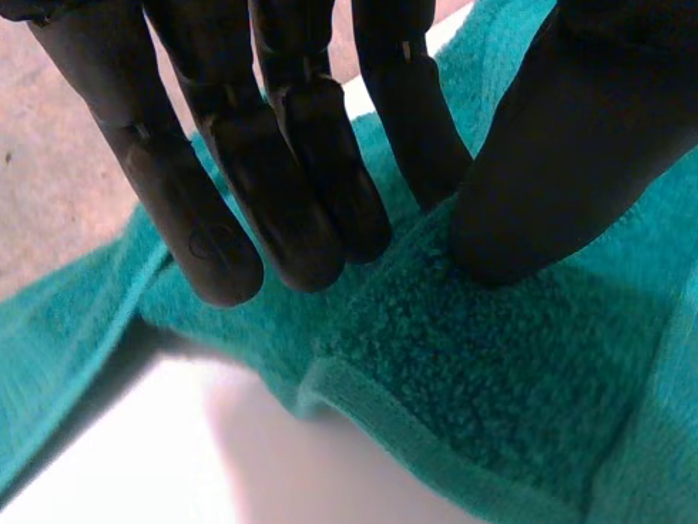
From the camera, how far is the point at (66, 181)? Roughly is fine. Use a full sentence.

From the viewpoint of this photo, the point at (66, 181) is 50 cm away.

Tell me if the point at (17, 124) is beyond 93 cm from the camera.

no

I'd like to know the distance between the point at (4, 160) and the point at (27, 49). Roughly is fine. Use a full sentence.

The point at (27, 49) lies at a distance from the point at (4, 160) of about 9 cm.

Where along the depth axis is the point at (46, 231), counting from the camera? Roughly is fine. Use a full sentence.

Seen from the camera, the point at (46, 231) lies at a depth of 50 cm.

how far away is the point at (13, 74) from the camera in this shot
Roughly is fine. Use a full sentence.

The distance from the camera to the point at (13, 74) comes out to 47 cm.

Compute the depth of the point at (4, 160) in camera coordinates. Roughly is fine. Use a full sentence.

Looking through the camera, the point at (4, 160) is about 48 cm away.

